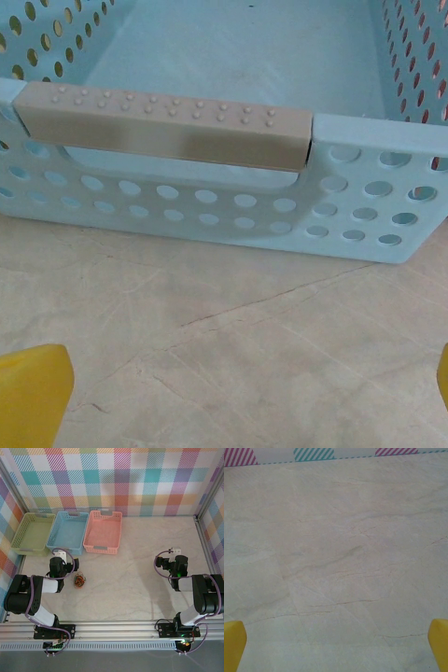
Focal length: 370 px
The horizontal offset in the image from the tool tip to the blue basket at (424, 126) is five centimetres to the right.
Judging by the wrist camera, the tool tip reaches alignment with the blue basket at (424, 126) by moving up.
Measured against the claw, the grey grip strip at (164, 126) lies left.
